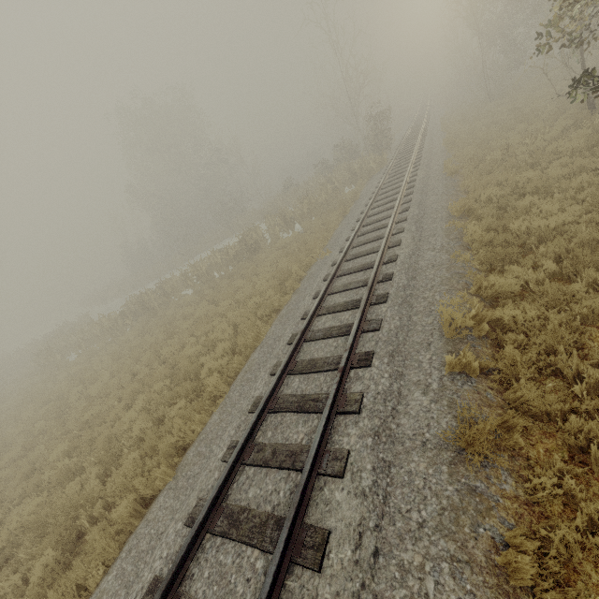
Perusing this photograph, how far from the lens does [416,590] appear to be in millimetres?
2971

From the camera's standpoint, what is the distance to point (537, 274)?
5984 mm

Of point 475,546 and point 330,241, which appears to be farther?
point 330,241

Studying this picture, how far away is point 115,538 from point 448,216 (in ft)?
38.9

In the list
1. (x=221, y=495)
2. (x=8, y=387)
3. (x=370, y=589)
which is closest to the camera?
(x=370, y=589)

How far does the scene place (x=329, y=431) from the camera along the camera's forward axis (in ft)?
15.7

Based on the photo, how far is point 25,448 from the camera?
36.8 ft

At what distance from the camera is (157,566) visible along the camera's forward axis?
14.4 feet

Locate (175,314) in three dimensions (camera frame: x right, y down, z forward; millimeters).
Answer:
(-7485, 876, 18078)

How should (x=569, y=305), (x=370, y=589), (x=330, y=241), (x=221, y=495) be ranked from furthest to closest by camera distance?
(x=330, y=241), (x=569, y=305), (x=221, y=495), (x=370, y=589)

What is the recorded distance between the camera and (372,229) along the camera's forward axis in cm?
1176

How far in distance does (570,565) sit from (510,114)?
22.5 m

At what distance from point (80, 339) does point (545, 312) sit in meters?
27.0

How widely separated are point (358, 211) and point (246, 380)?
11194mm

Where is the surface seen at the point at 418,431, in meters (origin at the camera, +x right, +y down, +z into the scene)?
(1.72, 1.90, 4.30)

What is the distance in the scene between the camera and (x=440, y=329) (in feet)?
19.0

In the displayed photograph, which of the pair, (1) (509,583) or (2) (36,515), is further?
(2) (36,515)

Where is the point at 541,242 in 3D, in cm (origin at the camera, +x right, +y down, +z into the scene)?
(584, -137, 723)

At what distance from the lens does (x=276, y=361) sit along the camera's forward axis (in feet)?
23.9

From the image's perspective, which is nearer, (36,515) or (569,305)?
(569,305)

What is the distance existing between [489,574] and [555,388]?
2782 mm

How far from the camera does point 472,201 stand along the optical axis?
1034cm
